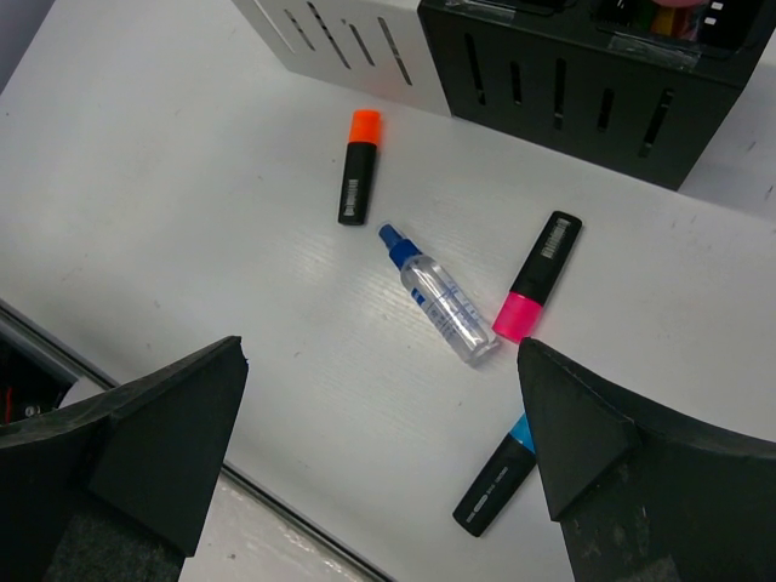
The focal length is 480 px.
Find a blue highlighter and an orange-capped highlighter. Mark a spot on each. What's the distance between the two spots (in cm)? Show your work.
Blue highlighter: at (507, 467), depth ≈ 32.8 cm
Orange-capped highlighter: at (365, 130), depth ≈ 42.0 cm
Gap in the image plane ≈ 28.3 cm
Depth gap = 42.0 - 32.8 = 9.2 cm
Distance = √(gap in the image plane² + depth gap²) = √(28.3² + 9.2²) = 29.8 cm
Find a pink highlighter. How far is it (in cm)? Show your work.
Location: (531, 287)
Opposite edges: (507, 339), (567, 215)
Apparent size = √((567 - 507)² + (339 - 215)²) = 138 px
Actual size ≈ 10.3 cm
Depth = focal length × actual size / apparent size = 480 × 10.3 / 138 = 35.8 cm
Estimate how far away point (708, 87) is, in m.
0.24
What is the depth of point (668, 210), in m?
0.35
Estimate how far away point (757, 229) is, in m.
0.33
